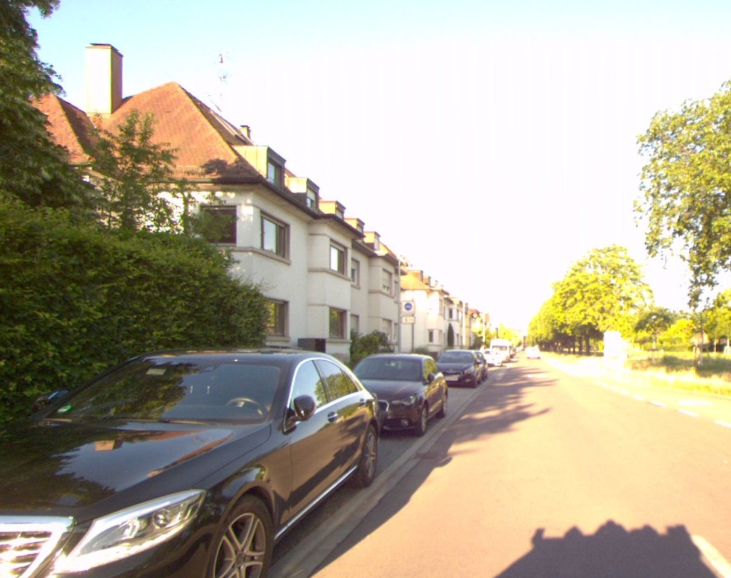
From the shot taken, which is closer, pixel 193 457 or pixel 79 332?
pixel 193 457

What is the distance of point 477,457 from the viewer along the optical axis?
26.9ft

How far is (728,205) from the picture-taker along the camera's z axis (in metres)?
14.5

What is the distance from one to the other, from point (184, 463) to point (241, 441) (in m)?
0.43

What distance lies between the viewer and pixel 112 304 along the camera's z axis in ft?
30.1

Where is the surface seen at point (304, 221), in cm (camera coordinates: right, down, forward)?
(-209, -270, 2503)

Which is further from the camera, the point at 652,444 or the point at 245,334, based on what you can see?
the point at 245,334

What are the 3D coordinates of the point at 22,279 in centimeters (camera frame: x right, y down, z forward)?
(-367, -4, 784)

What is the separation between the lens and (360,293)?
106 ft

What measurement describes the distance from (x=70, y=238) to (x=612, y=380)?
19.5 meters

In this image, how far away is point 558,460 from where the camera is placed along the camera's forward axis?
24.3 feet

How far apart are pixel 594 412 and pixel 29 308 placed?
10303 mm

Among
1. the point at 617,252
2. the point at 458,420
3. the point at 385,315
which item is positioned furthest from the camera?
the point at 617,252

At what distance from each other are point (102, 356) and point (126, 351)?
0.36m

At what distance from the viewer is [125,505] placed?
3.13 meters

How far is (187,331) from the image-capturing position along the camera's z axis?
10777mm

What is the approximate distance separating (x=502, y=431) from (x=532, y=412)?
280 centimetres

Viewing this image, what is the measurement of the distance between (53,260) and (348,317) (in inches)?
771

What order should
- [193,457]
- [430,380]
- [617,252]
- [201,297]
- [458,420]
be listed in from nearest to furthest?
[193,457]
[430,380]
[201,297]
[458,420]
[617,252]

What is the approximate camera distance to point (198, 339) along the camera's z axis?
11150mm

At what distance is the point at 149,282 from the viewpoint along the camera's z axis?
397 inches

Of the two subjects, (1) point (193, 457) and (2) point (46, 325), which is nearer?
(1) point (193, 457)

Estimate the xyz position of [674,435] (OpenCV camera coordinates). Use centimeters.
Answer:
(550, 259, 861)
